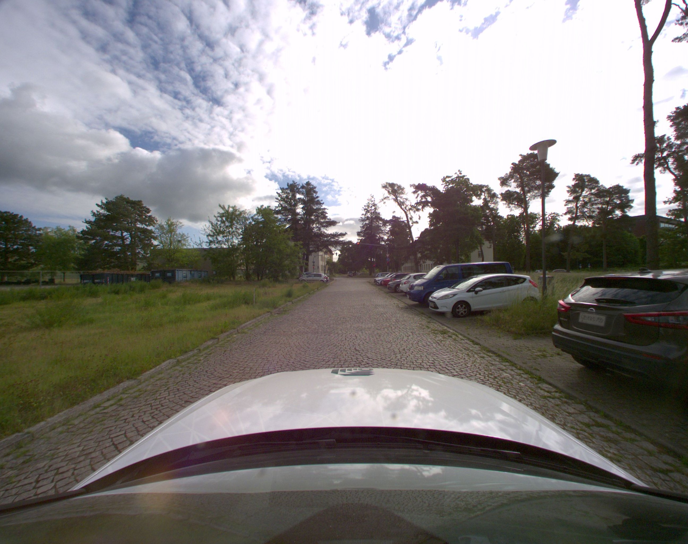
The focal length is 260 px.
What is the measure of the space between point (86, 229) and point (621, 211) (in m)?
101

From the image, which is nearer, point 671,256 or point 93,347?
point 93,347

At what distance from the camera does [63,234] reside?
183 ft

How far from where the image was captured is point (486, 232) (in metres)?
64.4

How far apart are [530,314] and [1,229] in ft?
313

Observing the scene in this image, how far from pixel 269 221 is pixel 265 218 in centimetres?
187

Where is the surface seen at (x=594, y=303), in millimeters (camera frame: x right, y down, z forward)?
(3330, 440, 3495)

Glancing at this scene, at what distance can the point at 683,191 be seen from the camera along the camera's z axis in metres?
36.1

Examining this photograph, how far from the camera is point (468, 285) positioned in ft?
30.6

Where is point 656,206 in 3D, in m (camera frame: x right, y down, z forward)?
(16.62, -3.43, 13.93)

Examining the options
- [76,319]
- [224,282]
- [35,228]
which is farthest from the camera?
[35,228]

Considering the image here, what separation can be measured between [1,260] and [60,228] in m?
20.8

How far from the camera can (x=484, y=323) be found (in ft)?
25.0

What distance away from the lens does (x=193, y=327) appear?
6827mm

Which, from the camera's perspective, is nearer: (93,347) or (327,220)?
(93,347)

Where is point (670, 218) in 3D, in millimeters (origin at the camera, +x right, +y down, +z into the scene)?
(96480, -15330, 77288)

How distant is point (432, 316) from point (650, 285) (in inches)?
246

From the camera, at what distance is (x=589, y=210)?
52829 mm

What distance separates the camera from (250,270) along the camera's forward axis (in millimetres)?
32320

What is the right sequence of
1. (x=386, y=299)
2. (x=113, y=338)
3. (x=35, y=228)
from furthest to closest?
(x=35, y=228)
(x=386, y=299)
(x=113, y=338)

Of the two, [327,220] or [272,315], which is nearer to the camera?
[272,315]

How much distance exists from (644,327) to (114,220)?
7405 centimetres

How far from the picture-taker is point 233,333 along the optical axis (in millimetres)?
6987
